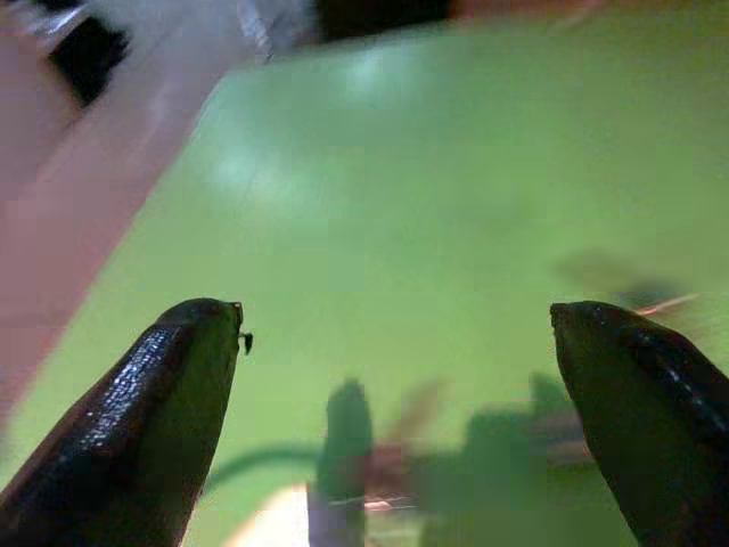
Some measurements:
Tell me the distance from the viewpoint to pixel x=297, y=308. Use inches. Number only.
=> 9.0
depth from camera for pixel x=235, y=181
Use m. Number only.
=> 0.323
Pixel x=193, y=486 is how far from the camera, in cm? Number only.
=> 7.5
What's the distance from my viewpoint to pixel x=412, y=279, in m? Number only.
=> 0.228
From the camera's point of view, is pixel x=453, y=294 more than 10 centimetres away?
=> Yes
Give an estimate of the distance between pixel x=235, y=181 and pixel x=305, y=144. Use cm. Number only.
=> 5.9
